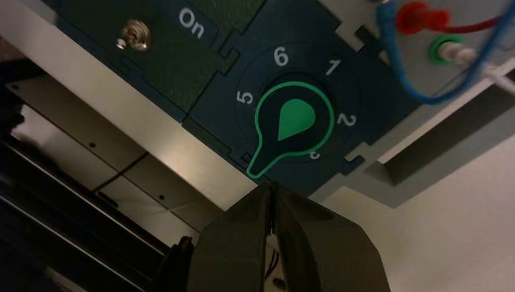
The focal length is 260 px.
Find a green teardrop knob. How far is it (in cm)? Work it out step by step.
Position in the image: (296, 124)
Edges: (267, 91), (297, 155)
Size in the image = sqrt((297 - 267)^2 + (155 - 91)^2) = 71 px
True size: about 4.0 cm
Distance = focal length * true size / size in the image = 260 * 4.0 / 71 = 14.6 cm
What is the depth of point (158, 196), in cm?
45.4
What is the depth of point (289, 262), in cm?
10.7
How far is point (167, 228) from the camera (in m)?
0.46
